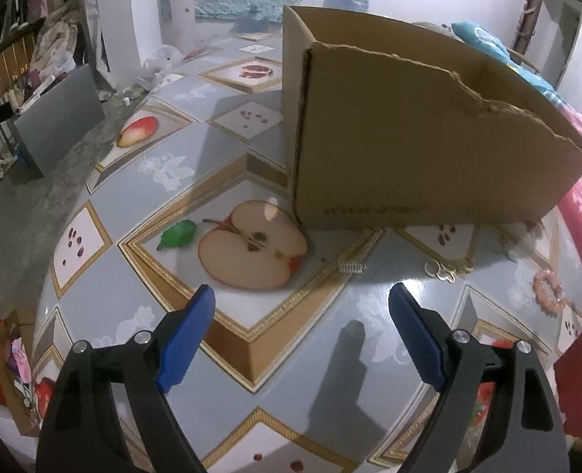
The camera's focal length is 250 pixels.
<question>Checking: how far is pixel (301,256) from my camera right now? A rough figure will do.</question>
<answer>15 centimetres</answer>
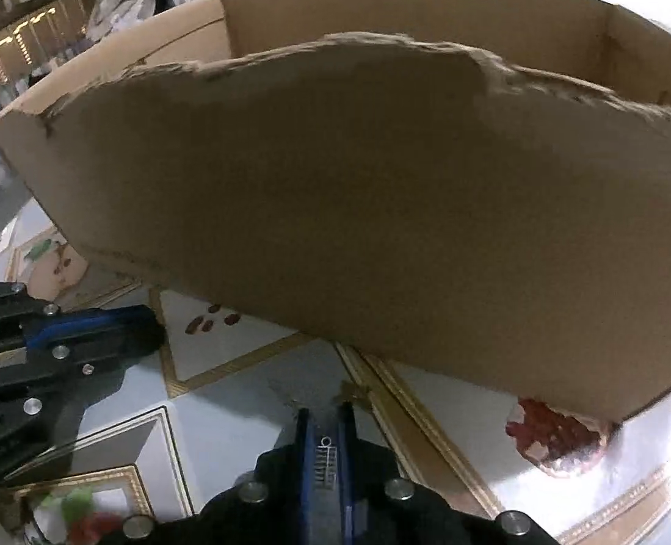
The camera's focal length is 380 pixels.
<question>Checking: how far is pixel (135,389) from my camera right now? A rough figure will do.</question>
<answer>14 centimetres</answer>
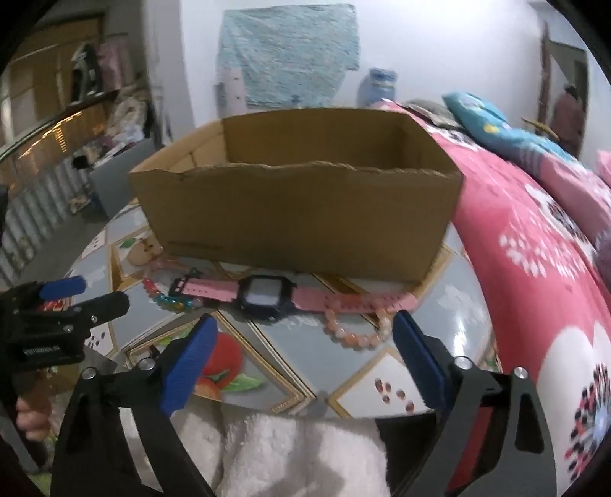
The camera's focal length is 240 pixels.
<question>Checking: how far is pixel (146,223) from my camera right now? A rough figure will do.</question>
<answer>31 centimetres</answer>
